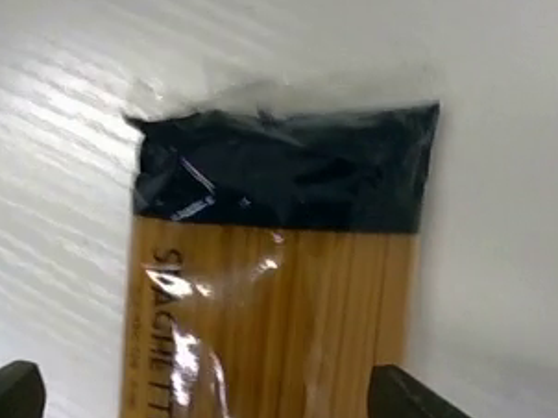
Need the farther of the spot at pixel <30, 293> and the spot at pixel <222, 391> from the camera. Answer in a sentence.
Seen from the camera, of the spot at pixel <30, 293> and the spot at pixel <222, 391> the further one is the spot at pixel <30, 293>.
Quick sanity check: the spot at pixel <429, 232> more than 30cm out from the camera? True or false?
False.
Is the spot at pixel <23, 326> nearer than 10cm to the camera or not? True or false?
False.
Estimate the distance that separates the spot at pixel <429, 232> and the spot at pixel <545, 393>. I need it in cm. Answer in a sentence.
The spot at pixel <429, 232> and the spot at pixel <545, 393> sit about 5.6cm from each other.
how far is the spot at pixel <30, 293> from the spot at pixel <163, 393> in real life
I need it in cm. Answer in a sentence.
The vector from the spot at pixel <163, 393> to the spot at pixel <30, 293> has a length of 6.0cm.
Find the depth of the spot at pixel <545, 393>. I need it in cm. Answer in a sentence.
Measured from the camera, the spot at pixel <545, 393> is 20.2cm away.
